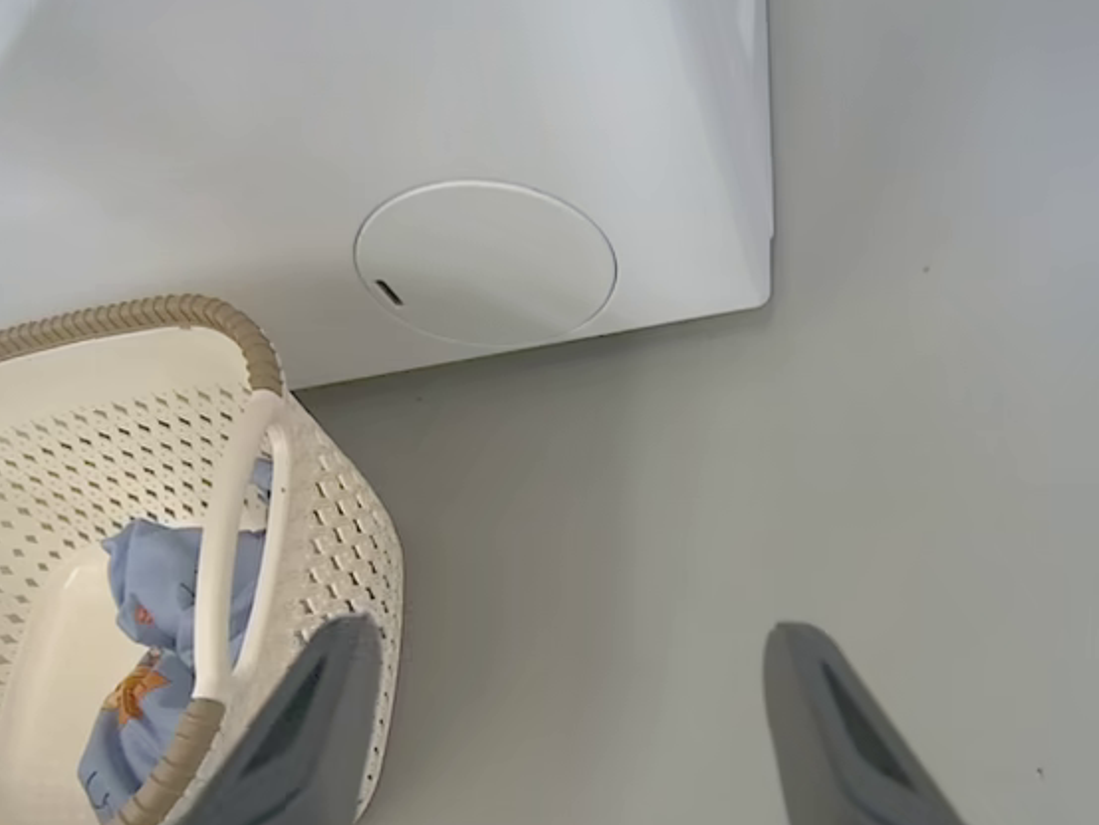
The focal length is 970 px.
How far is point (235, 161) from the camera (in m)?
0.35
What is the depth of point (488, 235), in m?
0.38
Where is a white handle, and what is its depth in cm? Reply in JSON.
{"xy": [217, 552], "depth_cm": 28.7}
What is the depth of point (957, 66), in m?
0.45
